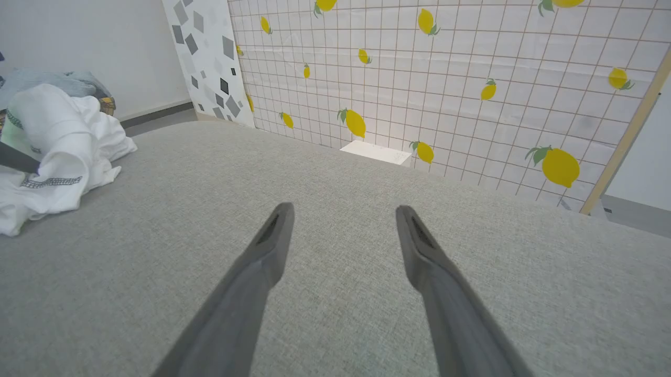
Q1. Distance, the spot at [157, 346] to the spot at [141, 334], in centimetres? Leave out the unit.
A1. 1.5

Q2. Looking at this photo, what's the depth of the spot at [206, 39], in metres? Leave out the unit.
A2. 1.124

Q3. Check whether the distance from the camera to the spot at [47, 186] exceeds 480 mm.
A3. nope

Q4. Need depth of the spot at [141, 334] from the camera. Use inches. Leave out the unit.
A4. 5.6

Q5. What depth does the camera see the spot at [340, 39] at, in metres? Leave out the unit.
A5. 0.780

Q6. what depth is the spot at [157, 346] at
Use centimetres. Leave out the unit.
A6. 13.6

